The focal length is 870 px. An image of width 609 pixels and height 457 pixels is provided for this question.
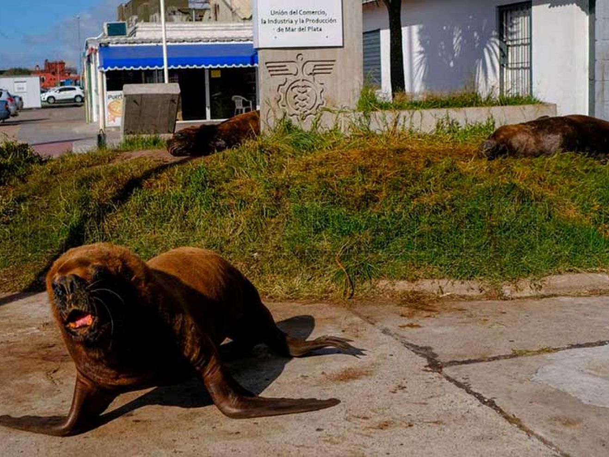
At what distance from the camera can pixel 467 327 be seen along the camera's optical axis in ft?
21.2

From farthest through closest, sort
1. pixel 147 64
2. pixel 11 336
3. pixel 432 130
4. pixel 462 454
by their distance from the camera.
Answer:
pixel 147 64 → pixel 432 130 → pixel 11 336 → pixel 462 454

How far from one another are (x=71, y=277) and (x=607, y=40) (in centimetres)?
1125

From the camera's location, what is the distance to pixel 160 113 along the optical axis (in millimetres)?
14877

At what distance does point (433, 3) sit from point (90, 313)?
1757 cm

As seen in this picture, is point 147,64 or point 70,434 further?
point 147,64

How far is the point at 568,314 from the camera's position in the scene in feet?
22.1

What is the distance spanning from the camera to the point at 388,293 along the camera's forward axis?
744 centimetres

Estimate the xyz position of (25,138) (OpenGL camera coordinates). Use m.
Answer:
(-9.10, 2.92, -28.40)

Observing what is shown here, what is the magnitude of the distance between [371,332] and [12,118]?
47958 millimetres

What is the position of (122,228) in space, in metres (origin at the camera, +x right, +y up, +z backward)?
(-1.82, 0.00, -8.69)

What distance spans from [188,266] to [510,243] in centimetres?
361

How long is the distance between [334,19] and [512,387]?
6910mm

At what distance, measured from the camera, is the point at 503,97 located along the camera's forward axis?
487 inches

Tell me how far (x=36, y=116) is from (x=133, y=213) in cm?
4698

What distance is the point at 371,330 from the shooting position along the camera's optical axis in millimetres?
6407

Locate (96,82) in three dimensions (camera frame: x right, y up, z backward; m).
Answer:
(-8.53, 6.02, -35.79)

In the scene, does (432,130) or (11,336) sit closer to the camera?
(11,336)

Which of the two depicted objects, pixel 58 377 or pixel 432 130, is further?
pixel 432 130

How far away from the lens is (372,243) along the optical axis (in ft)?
25.8

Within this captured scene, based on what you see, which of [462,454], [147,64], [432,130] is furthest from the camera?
[147,64]

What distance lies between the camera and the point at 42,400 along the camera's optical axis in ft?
16.9

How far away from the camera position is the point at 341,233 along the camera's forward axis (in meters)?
7.98
